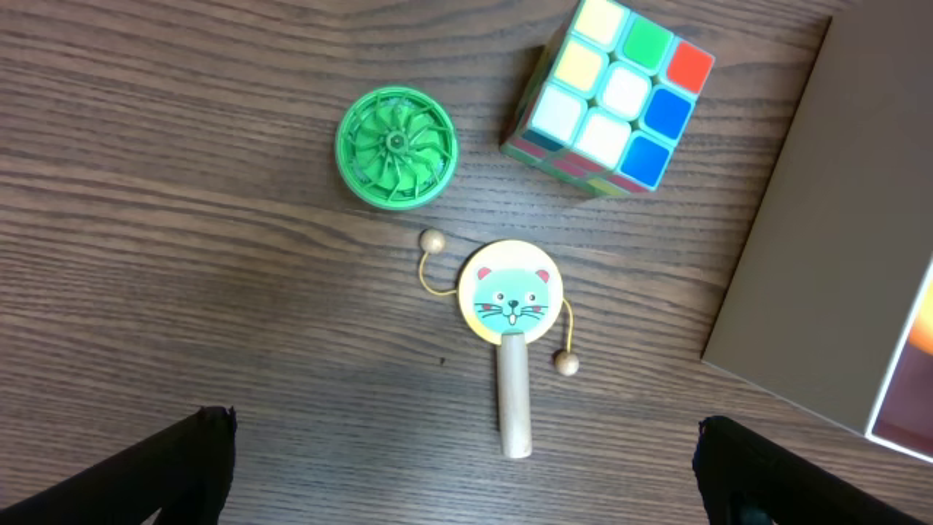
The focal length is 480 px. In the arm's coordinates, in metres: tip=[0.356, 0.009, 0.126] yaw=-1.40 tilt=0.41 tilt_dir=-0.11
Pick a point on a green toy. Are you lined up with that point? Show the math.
Green toy: at (397, 146)
Where the gripper would land: (432, 315)
Error right in the picture ≈ -0.016 m
Error up in the picture ≈ 0.076 m
Picture right, in the arm's axes = (cos(yaw), sin(yaw)) = (cos(-1.40), sin(-1.40)) = (0.170, -0.985)
Picture up, in the arm's axes = (-sin(yaw), cos(yaw)) = (0.985, 0.170)
Move = error right × picture right + error up × picture up = -0.016 × (0.170, -0.985) + 0.076 × (0.985, 0.170) = (0.072, 0.029) m
New position = tip + move = (0.356, 0.009) + (0.072, 0.029) = (0.428, 0.038) m
Length of the move = √(0.072² + 0.029²) = 0.078 m
Lined up (within 0.02 m)? 0.078 ≥ 0.02, so no
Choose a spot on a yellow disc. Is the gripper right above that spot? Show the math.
Yellow disc: at (510, 290)
Where the gripper would land: (432, 315)
Error right in the picture ≈ 0.037 m
Error up in the picture ≈ 0.014 m
Picture right, in the arm's axes = (cos(yaw), sin(yaw)) = (cos(-1.40), sin(-1.40)) = (0.170, -0.985)
Picture up, in the arm's axes = (-sin(yaw), cos(yaw)) = (0.985, 0.170)
Move = error right × picture right + error up × picture up = 0.037 × (0.170, -0.985) + 0.014 × (0.985, 0.170) = (0.020, -0.034) m
New position = tip + move = (0.356, 0.009) + (0.020, -0.034) = (0.376, -0.025) m
Length of the move = √(0.020² + (-0.034)²) = 0.039 m
Lined up (within 0.02 m)? 0.039 ≥ 0.02, so no
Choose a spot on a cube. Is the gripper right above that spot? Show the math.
Cube: at (614, 88)
Where the gripper would land: (432, 315)
Error right in the picture ≈ 0.063 m
Error up in the picture ≈ 0.095 m
Picture right, in the arm's axes = (cos(yaw), sin(yaw)) = (cos(-1.40), sin(-1.40)) = (0.170, -0.985)
Picture up, in the arm's axes = (-sin(yaw), cos(yaw)) = (0.985, 0.170)
Move = error right × picture right + error up × picture up = 0.063 × (0.170, -0.985) + 0.095 × (0.985, 0.170) = (0.104, -0.046) m
New position = tip + move = (0.356, 0.009) + (0.104, -0.046) = (0.460, -0.037) m
Length of the move = √(0.104² + (-0.046)²) = 0.114 m
Lined up (within 0.02 m)? 0.114 ≥ 0.02, so no
